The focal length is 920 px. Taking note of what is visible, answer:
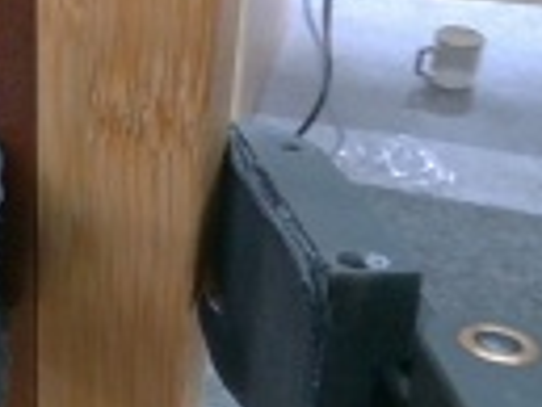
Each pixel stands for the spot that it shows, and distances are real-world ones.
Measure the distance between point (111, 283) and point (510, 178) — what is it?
63.49 inches

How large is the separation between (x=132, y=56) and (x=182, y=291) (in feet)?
0.09

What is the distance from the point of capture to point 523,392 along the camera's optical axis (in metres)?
0.07

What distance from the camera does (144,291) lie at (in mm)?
102

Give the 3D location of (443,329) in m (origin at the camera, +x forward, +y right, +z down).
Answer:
(0.079, 0.013, 0.010)

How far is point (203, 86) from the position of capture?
0.09 metres

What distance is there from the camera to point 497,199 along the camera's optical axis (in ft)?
5.31

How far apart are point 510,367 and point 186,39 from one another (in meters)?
0.04

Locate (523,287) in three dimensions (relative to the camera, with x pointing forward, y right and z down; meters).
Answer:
(1.448, 0.344, 0.117)

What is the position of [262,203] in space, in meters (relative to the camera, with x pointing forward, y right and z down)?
(0.090, -0.001, 0.000)

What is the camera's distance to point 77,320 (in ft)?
0.34

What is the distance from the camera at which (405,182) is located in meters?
1.63

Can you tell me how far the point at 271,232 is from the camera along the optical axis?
0.09 meters

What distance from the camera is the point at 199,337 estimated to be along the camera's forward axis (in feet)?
0.37

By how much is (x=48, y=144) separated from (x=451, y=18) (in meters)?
2.10

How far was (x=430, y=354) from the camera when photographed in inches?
3.00
